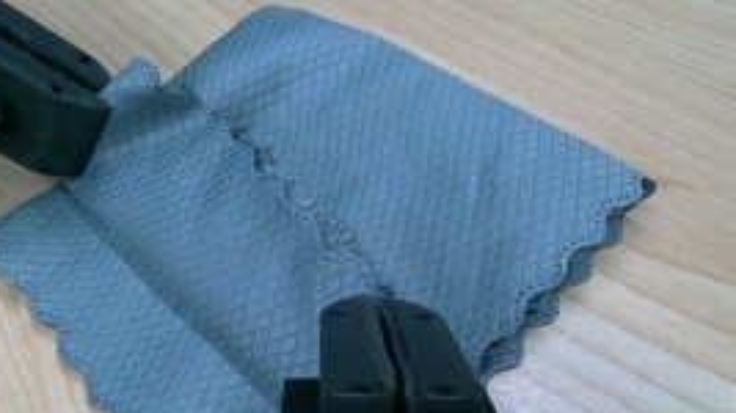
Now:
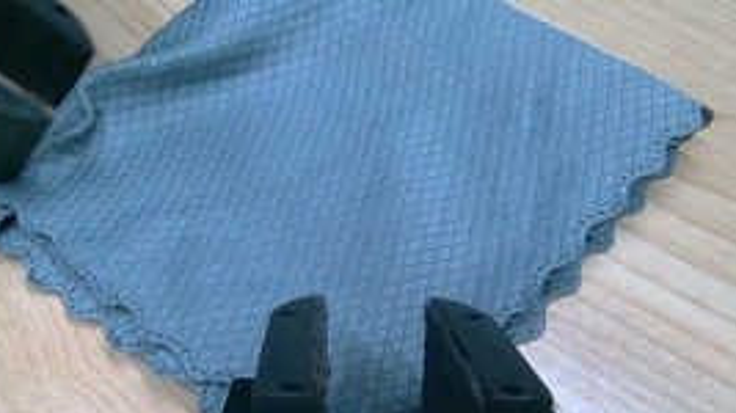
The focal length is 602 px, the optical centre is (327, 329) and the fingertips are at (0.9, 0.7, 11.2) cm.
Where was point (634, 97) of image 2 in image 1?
[576, 169]
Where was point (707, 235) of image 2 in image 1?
[652, 304]
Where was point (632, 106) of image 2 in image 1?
[574, 177]
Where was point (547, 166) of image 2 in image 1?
[491, 237]
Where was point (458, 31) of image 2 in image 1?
[408, 105]
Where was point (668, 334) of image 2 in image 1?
[610, 408]
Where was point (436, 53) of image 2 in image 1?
[387, 127]
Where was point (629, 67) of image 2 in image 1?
[572, 139]
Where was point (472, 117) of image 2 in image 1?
[421, 188]
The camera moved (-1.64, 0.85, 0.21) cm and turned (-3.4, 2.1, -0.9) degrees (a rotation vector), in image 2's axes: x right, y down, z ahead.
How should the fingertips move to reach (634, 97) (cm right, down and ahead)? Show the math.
Same point in image 1: (576, 169)
Lens distortion: small
With the camera's turn undone = (576, 169) rotated by (3.4, -2.1, 0.9) degrees = (557, 137)
Disparity in x = 557 - 634 = -77 px
Pixels from centre = 557 - 327 = 230 px
Depth = (focal length × move right - pixels from centre × move ahead) / disparity = (602 × (-1.64) - 230 × 0.21) / (-77) = (-987.28 - 48.3) / (-77) = -1035.58 / (-77) = 13.4 cm
Right of the camera = (x - centre x) × depth / focal length = (634 - 327) × 13.4 / 602 = 6.8 cm
Down from the camera = (y - centre y) × depth / focal length = (97 - 329) × 13.4 / 602 = -5.2 cm
Offset = (right, down, depth) - fingertips = (6.8, -5.2, 13.4) - (0.9, 0.7, 11.2) = (5.9, -5.9, 2.2) cm
Between the fingers? no
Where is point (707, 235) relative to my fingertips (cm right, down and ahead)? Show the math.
Same point in image 1: (652, 304)
Lens distortion: small
With the camera's turn undone = (652, 304) rotated by (3.4, -2.1, 0.9) degrees = (626, 274)
Disparity in x = 626 - 707 = -81 px
Pixels from centre = 626 - 327 = 299 px
Depth = (focal length × move right - pixels from centre × move ahead) / disparity = (602 × (-1.64) - 299 × 0.21) / (-81) = (-987.28 - 62.79) / (-81) = -1050.07 / (-81) = 13.0 cm
Right of the camera = (x - centre x) × depth / focal length = (707 - 327) × 13.0 / 602 = 8.2 cm
Down from the camera = (y - centre y) × depth / focal length = (235 - 329) × 13.0 / 602 = -2.0 cm
Offset = (right, down, depth) - fingertips = (8.2, -2.0, 13.0) - (0.9, 0.7, 11.2) = (7.3, -2.7, 1.8) cm
Between the fingers? no
